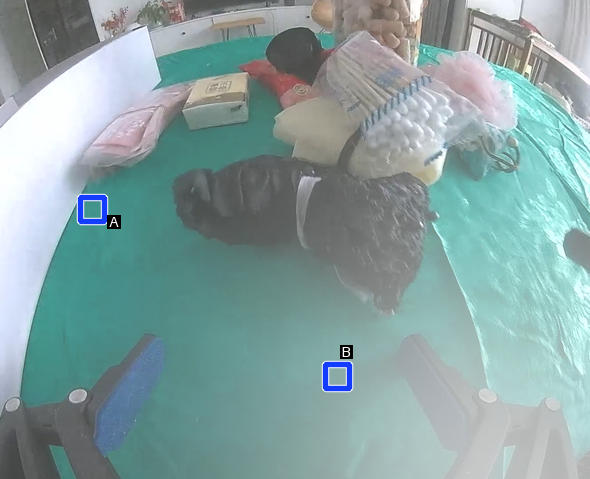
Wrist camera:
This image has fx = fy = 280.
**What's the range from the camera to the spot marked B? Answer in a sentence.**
It's roughly 0.103 m from the lens.

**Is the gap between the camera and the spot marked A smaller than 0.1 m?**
No.

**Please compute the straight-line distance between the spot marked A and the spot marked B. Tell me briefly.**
About 0.201 m.

